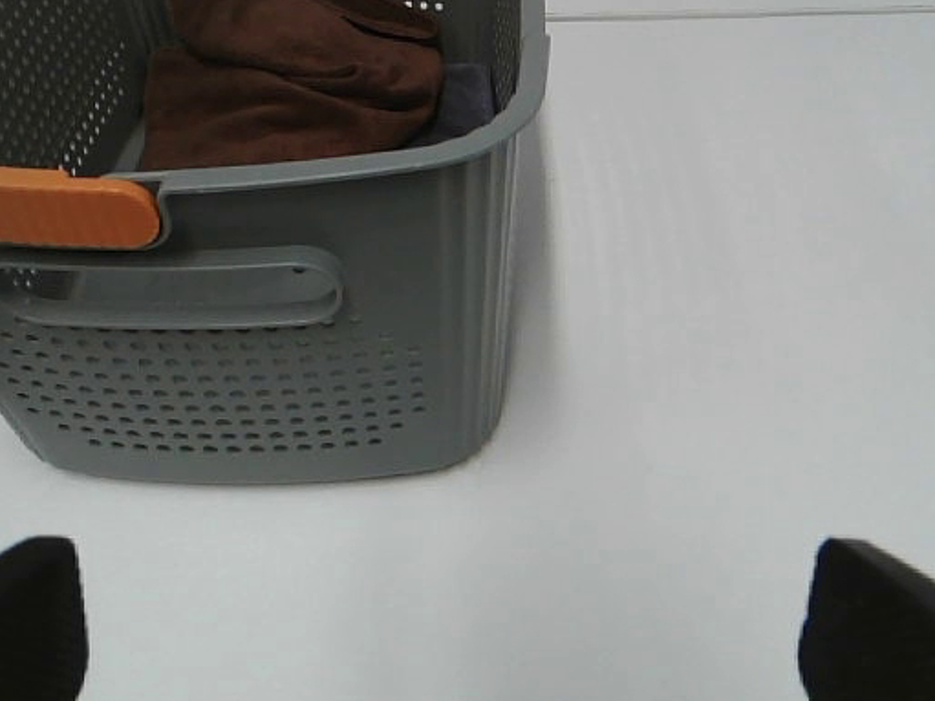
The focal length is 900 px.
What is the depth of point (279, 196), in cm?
25.5
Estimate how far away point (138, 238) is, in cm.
25.7
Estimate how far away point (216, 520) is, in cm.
38.8
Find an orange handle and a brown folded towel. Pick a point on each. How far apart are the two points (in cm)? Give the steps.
Orange handle: pixel (15, 202), depth ~ 25.1 cm
Brown folded towel: pixel (286, 74), depth ~ 48.8 cm
Offset across the image ~ 11.6 cm
Depth offset = 48.8 - 25.1 = 23.7 cm
Distance = sqrt(offset across the image**2 + depth offset**2) = sqrt(11.6**2 + 23.7**2) = 26.4 cm
